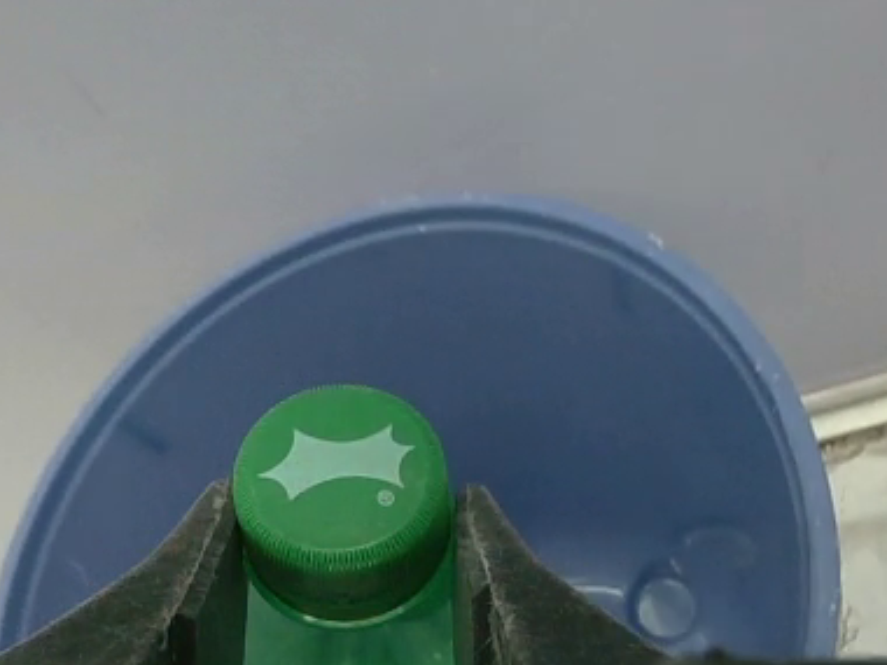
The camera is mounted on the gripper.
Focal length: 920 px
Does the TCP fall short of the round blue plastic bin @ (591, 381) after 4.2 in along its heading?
yes

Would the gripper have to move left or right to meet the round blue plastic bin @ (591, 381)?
right

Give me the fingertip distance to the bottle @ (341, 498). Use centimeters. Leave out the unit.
2.0

